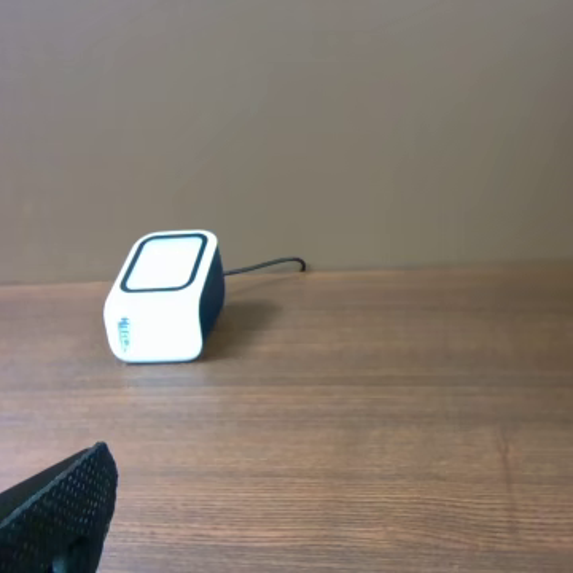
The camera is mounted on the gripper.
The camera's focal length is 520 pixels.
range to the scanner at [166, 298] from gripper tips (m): 0.405
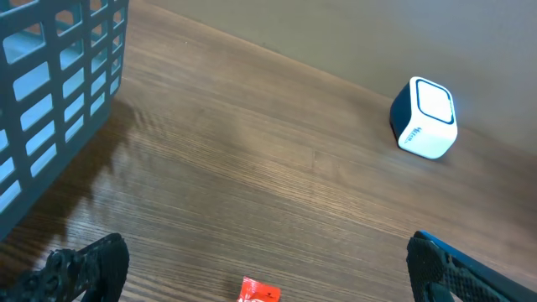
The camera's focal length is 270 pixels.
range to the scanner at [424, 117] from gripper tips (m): 0.436
